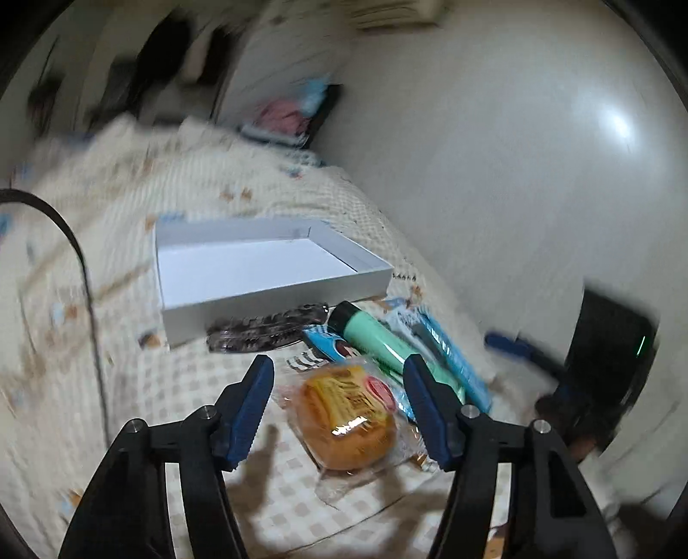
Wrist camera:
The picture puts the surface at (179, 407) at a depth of 143 mm.
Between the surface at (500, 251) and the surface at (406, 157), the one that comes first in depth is the surface at (500, 251).
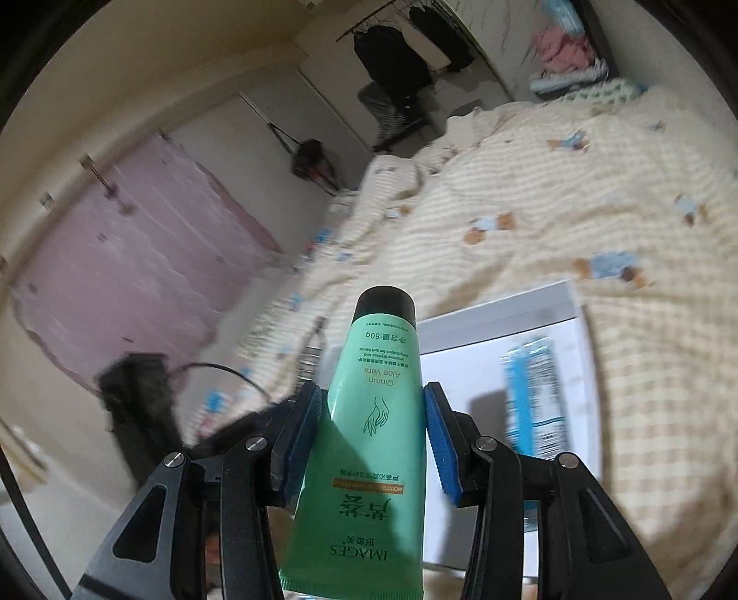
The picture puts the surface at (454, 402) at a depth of 214 mm.
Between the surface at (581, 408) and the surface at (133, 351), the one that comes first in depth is the surface at (581, 408).
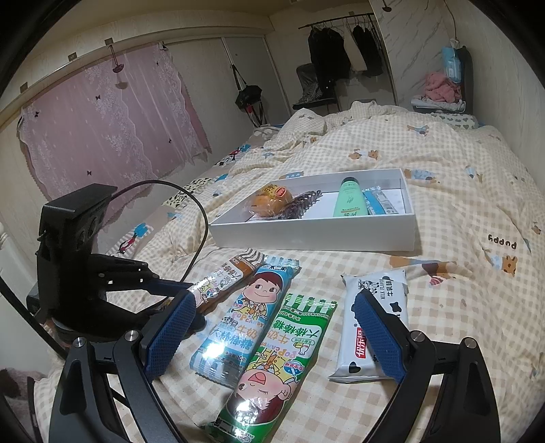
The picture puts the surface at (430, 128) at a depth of 396 mm.
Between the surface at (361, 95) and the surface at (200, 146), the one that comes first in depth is the surface at (200, 146).
